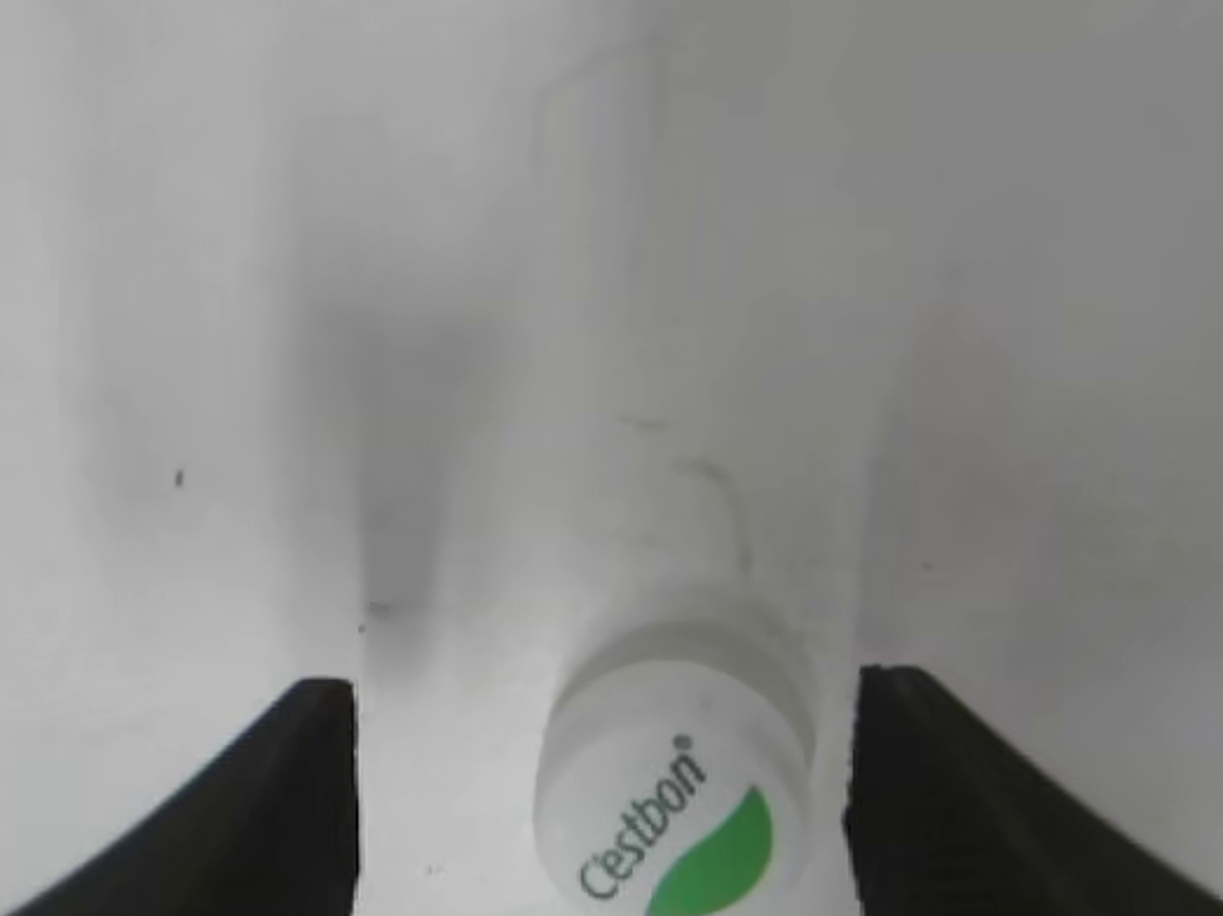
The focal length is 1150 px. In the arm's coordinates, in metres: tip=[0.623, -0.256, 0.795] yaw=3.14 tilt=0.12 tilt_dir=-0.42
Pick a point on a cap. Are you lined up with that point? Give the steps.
Cap: at (673, 797)
Spot straight below the gripper: (608, 761)
Offset right in the image ≈ 0.007 m
Offset up in the image ≈ -0.004 m
Image right, in the arm's axes = (cos(yaw), sin(yaw)) = (cos(3.14), sin(3.14)) = (-1.000, 0.002)
Image up, in the arm's axes = (-sin(yaw), cos(yaw)) = (-0.002, -1.000)
Move = offset right × image right + offset up × image up = 0.007 × (-1.000, 0.002) + (-0.004) × (-0.002, -1.000) = (-0.007, 0.004) m
Target = tip + move = (0.623, -0.256) + (-0.007, 0.004) = (0.616, -0.252) m
Distance to move = √((-0.007)² + 0.004²) = 0.008 m
Lined up (within 0.02 m)? 0.008 < 0.02, so yes
